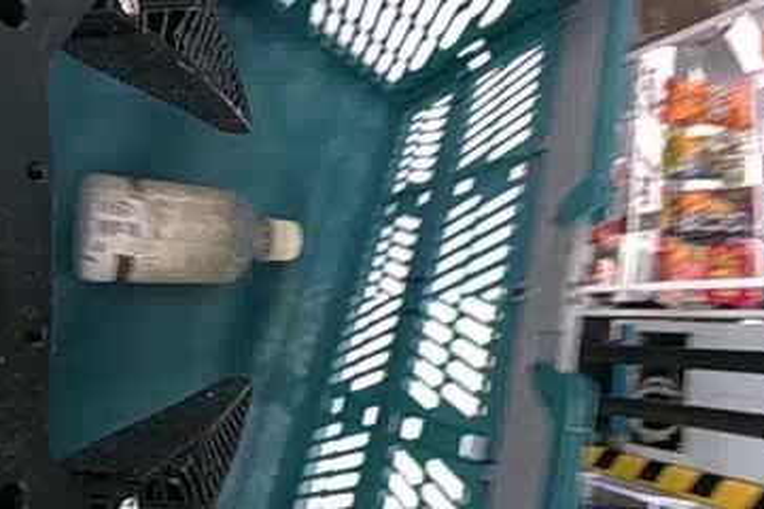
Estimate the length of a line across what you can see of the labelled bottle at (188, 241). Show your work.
Physical span ≈ 6.4 cm
Edge pixels: (187, 282), (191, 185)
Apparent span = √((191 − 187)² + (282 − 185)²) = 97 px
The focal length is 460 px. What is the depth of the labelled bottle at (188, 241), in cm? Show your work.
Distance from the camera = focal length × physical span ÷ apparent span = 460 × 6.4 ÷ 97 = 30.4 cm
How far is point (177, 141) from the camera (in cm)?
33.6
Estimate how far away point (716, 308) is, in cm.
118.2
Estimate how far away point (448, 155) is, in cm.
36.7
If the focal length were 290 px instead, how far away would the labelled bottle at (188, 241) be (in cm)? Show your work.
Distance from the camera = focal length × physical span ÷ apparent span = 290 × 6.4 ÷ 97 = 19.1 cm
